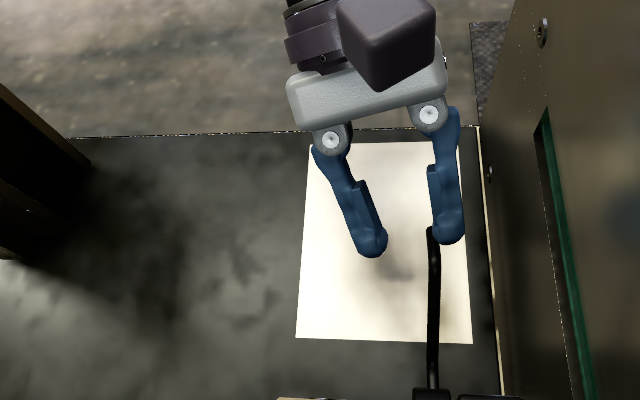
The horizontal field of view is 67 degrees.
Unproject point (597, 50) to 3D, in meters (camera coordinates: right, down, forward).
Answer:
(0.099, -0.053, 0.171)

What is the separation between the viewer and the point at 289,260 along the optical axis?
0.368 m

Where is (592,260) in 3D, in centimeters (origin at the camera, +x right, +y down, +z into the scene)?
(10.0, 2.2, 17.7)

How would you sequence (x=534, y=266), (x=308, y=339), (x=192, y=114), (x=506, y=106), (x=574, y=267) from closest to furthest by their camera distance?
(x=574, y=267) → (x=534, y=266) → (x=506, y=106) → (x=308, y=339) → (x=192, y=114)

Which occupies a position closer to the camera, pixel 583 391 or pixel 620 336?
pixel 620 336

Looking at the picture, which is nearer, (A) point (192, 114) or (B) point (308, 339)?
(B) point (308, 339)

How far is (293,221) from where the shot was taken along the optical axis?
38.1cm

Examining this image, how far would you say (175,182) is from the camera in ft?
1.354

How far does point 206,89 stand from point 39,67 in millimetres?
674

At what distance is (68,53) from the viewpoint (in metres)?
1.764

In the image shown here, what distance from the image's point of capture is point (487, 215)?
374 millimetres

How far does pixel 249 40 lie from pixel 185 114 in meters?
0.349

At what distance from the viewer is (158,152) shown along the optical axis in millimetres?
429

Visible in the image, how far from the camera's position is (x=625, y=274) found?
15.2 cm

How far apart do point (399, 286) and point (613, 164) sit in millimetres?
205

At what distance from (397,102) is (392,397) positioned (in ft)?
0.661

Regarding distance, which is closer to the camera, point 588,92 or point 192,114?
point 588,92

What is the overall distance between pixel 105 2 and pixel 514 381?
6.632 feet

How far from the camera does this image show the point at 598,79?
0.171 m

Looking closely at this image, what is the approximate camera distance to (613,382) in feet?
0.528

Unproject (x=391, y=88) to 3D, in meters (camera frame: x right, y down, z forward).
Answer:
(0.032, -0.050, 0.215)

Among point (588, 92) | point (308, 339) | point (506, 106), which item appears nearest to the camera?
point (588, 92)

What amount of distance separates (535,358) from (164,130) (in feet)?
4.826
